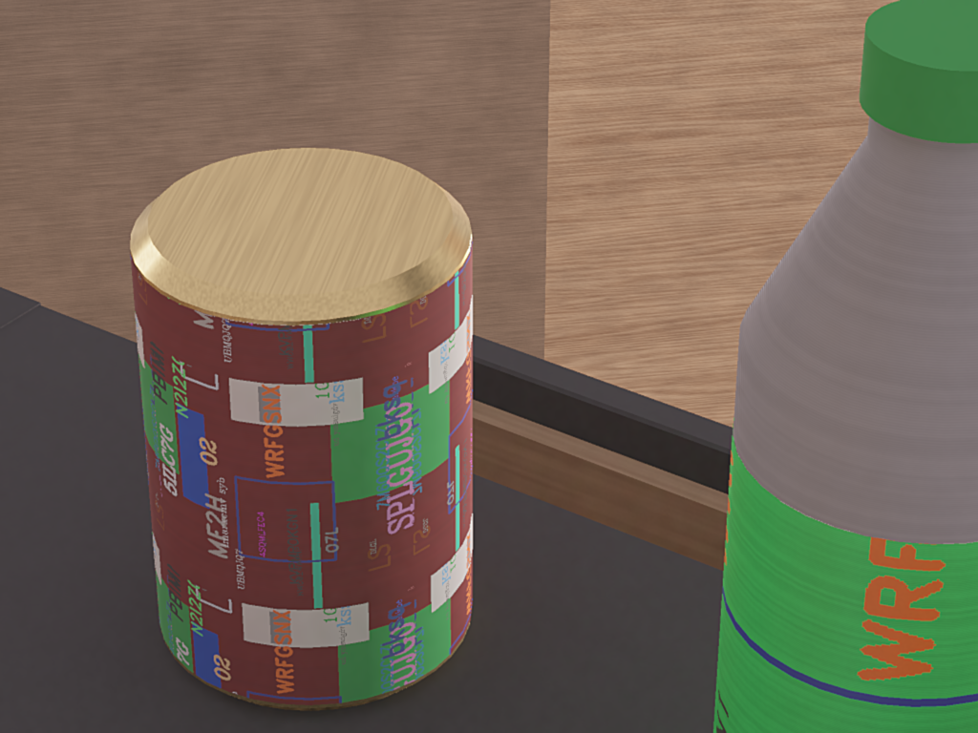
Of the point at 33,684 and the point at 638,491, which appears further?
the point at 638,491

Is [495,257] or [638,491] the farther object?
[495,257]

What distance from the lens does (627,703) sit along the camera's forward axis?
23.54 inches

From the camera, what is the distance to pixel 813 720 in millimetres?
475

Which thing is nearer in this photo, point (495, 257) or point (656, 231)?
point (495, 257)

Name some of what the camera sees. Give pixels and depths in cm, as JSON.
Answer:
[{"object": "can", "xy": [308, 424], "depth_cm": 54.9}]

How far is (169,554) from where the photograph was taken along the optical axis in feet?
1.928

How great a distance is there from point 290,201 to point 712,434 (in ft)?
0.642

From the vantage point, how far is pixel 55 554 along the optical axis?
64.6 cm

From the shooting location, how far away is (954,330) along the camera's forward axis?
0.435 meters

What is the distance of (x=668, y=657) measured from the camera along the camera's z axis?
0.613 metres

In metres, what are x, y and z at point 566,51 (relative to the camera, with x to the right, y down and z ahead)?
(0.113, -0.460, 3.803)

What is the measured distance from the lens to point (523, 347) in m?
2.333

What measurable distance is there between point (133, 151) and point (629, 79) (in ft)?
5.406

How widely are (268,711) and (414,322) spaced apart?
0.348 feet

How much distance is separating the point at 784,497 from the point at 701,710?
150 millimetres

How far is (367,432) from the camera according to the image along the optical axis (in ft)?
1.818

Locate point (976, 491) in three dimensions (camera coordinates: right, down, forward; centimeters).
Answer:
(8.3, 2.1, 44.2)
